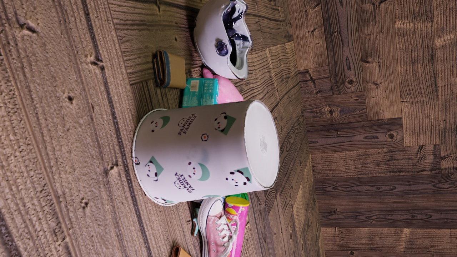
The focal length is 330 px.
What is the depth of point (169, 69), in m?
0.814
